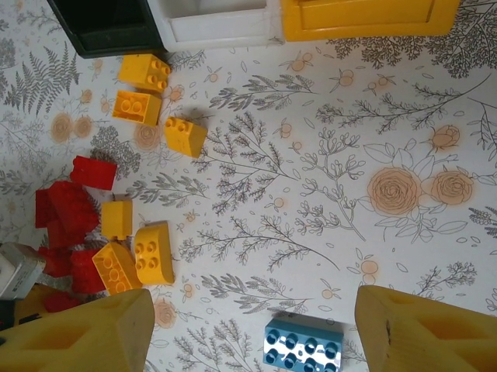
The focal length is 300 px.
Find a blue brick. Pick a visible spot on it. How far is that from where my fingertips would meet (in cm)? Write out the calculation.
Where the fingertips would meet: pixel (254, 301), depth ≈ 9.3 cm
Blue brick: pixel (304, 343), depth ≈ 24.4 cm
Ahead = object depth - fingertip depth = 24.4 - 9.3 = 15.1 cm
Right of the fingertips ≈ 4.2 cm
Down from the fingertips ≈ 9.3 cm
Straight-line distance = √(ahead² + right² + down²) = √(15.1² + 4.2² + 9.3²) = 18.2 cm
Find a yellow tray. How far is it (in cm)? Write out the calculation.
Location: (365, 19)
Opposite edges: (283, 20), (453, 20)
Size in pixels = 453 - 283 = 170 px
Real size ≈ 11.9 cm
Depth = focal length × real size / size in pixels = 300 × 11.9 / 170 = 21.0 cm
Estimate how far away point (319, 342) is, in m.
0.240
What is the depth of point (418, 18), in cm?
21.1
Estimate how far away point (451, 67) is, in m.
0.236
